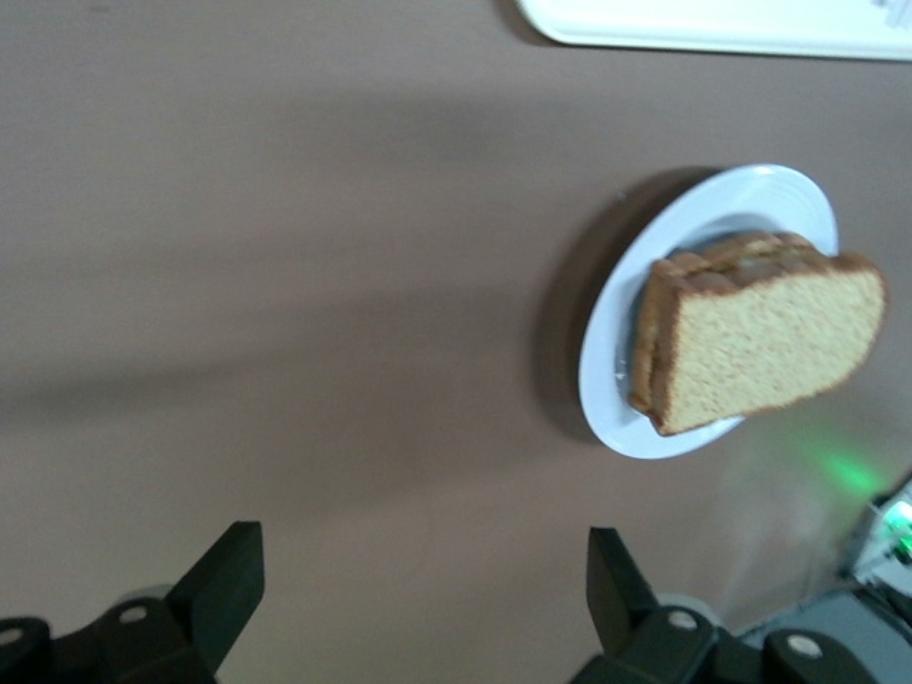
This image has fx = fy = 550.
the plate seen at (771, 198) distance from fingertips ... 31.1 cm
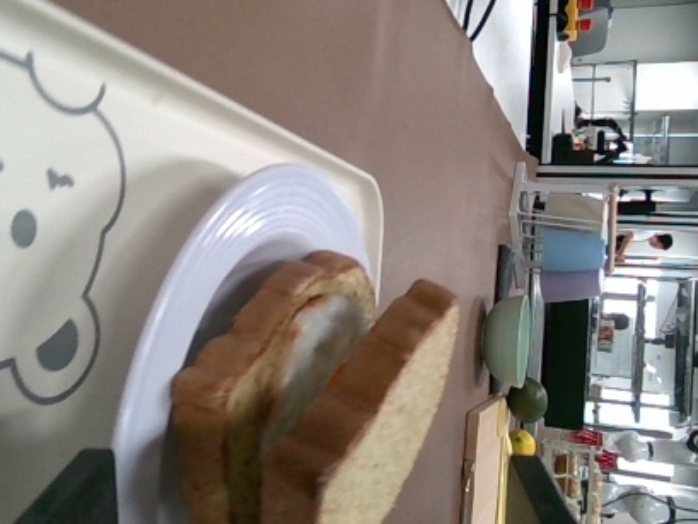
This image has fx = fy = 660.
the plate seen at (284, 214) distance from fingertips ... 13.3 cm
